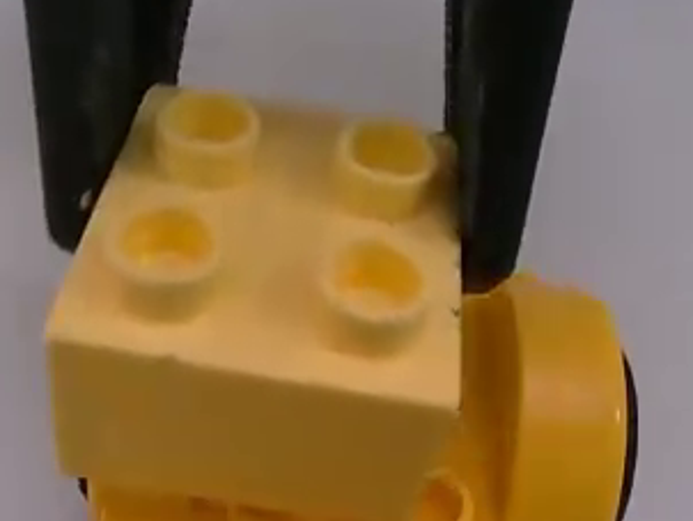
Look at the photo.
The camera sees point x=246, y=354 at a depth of 7.0 cm.
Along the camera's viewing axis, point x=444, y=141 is 9.1 cm out.
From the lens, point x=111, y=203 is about 7.9 cm away.
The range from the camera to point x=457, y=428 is 9.7 cm.
